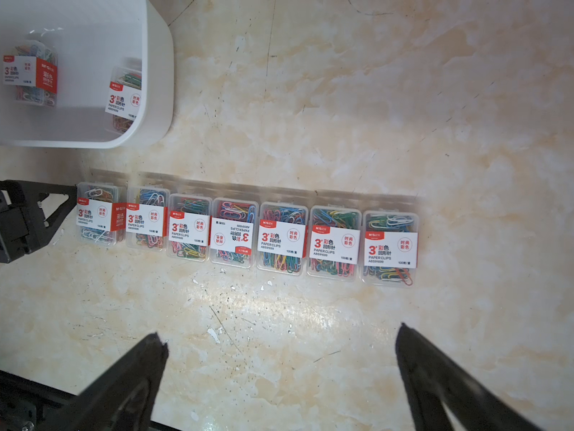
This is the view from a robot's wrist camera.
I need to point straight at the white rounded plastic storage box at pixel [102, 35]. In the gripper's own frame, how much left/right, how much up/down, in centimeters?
left: 22.2 cm, then up: 13.4 cm

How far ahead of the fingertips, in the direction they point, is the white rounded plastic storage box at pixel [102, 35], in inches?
11.4 in

